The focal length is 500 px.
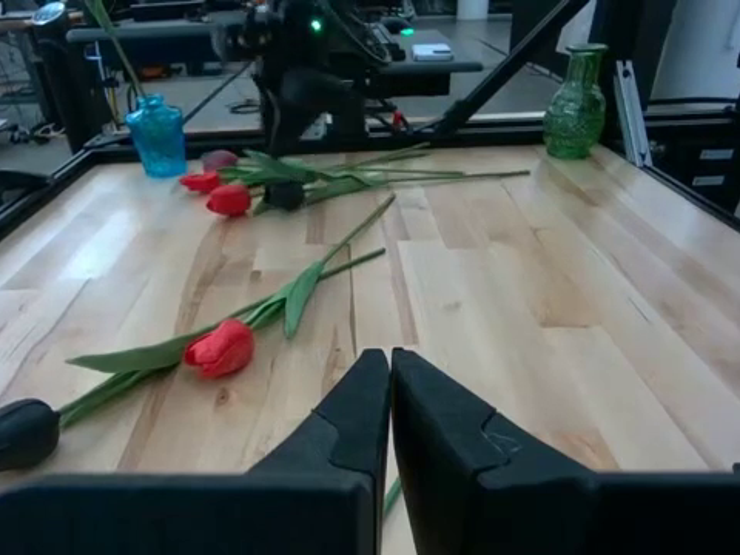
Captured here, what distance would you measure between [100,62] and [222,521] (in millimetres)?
1153

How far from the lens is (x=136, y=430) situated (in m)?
0.28

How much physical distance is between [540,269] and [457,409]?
38.4 centimetres

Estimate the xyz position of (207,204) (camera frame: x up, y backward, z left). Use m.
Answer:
(0.079, -0.529, 0.175)

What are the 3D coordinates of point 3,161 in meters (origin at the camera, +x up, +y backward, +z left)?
(0.825, -3.373, 2.590)

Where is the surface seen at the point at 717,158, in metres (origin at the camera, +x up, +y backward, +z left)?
(0.177, -0.761, -0.513)

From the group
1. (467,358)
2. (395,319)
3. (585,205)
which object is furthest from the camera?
(585,205)

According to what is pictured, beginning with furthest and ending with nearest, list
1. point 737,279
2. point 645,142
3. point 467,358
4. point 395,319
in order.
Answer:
point 645,142
point 737,279
point 395,319
point 467,358

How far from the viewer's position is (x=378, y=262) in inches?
17.55

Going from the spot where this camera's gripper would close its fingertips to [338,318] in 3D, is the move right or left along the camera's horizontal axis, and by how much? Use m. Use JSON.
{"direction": "left", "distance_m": 0.028}

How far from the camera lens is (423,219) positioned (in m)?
0.52

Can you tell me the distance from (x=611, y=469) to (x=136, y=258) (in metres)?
0.41

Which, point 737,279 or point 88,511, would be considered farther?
point 737,279

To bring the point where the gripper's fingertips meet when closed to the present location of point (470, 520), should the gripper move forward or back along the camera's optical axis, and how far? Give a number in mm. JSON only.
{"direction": "back", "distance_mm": 51}

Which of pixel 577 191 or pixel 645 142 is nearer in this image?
pixel 577 191

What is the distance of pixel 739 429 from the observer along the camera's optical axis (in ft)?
0.93

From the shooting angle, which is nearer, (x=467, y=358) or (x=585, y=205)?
(x=467, y=358)

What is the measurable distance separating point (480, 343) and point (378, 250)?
0.15 metres

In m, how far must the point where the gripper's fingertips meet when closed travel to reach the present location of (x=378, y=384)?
0.03

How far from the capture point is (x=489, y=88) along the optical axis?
2.369ft

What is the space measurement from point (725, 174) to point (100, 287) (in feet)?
2.83

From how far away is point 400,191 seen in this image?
1.935 feet

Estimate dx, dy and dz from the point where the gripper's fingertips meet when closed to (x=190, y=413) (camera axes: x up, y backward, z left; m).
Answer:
(-0.062, -0.183, 0.112)

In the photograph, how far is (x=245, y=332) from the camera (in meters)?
0.33

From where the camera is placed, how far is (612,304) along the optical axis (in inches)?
15.28

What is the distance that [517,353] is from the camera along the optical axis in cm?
33.9

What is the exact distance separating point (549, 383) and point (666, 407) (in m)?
0.07
